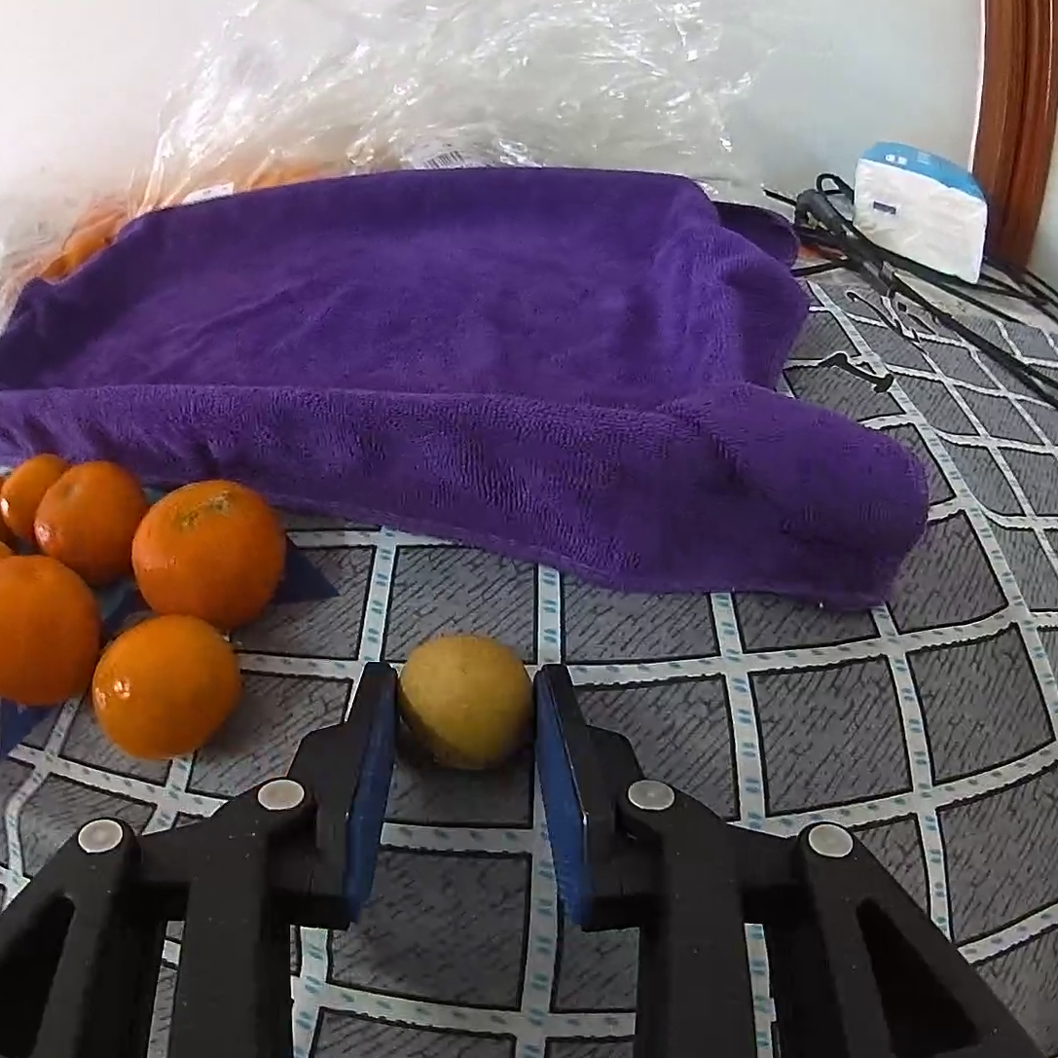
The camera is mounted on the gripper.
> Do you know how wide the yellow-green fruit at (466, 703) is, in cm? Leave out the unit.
2.5
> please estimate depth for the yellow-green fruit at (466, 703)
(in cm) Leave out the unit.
10.5
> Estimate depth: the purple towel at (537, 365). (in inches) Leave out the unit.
7.8
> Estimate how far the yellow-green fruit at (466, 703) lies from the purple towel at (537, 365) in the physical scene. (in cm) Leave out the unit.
12.9
